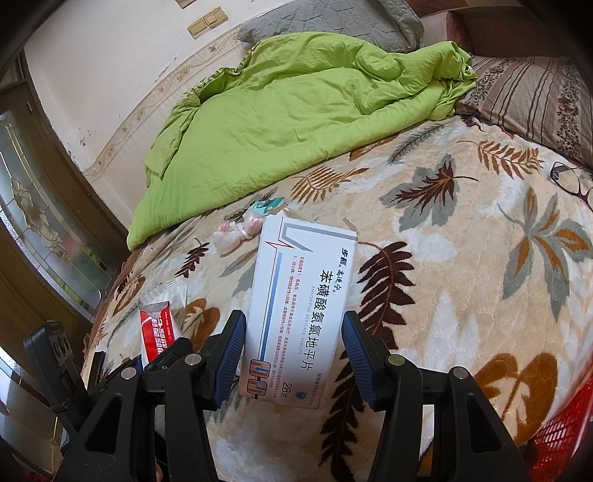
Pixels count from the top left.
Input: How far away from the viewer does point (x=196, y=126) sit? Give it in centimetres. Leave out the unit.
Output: 61.5
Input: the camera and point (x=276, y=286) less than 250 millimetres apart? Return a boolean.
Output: true
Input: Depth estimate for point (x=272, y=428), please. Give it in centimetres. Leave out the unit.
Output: 15.2
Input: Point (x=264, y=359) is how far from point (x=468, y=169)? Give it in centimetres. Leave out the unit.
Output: 35.1
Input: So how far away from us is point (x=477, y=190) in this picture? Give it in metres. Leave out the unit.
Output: 0.211
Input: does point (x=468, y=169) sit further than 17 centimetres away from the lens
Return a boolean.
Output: true
